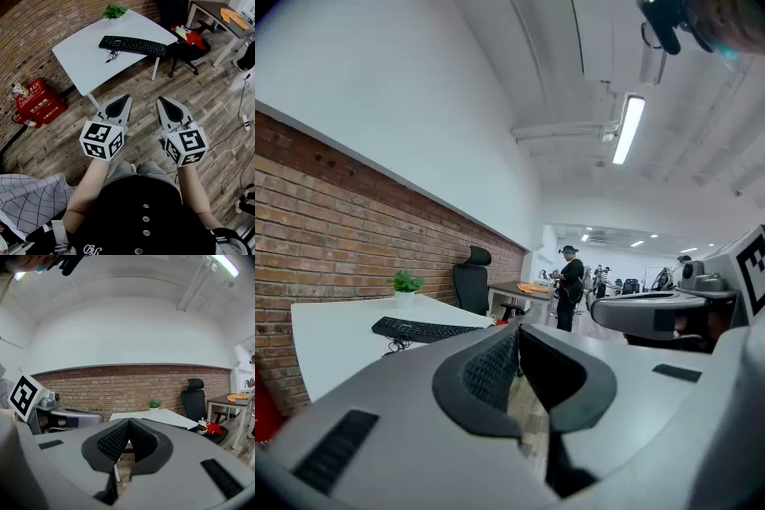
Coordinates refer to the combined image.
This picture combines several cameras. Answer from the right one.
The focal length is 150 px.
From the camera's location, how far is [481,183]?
131.0cm

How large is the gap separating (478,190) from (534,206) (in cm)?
196.1

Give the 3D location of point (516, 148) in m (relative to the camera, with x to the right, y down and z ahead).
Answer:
(0.079, -1.529, 1.882)

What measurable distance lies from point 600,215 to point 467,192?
2862 mm

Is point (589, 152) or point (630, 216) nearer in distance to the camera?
point (589, 152)

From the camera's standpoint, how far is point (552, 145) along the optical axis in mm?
2057

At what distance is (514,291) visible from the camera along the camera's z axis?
6.009 feet

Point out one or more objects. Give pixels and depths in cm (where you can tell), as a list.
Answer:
- keyboard (425, 330): 51.6 cm
- person (569, 288)

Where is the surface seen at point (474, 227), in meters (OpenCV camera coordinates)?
(-0.369, -0.284, 1.539)

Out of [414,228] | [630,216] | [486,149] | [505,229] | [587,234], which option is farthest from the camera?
[587,234]

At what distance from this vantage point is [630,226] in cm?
264.0

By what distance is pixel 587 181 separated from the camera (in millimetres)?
2914

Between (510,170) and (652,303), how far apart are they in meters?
2.073

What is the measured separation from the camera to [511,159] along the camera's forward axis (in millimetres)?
1786

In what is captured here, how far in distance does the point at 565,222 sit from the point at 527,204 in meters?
1.072

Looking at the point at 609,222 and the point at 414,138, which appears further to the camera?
the point at 609,222

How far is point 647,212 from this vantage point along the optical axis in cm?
248.6

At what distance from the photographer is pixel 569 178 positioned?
2.978 m
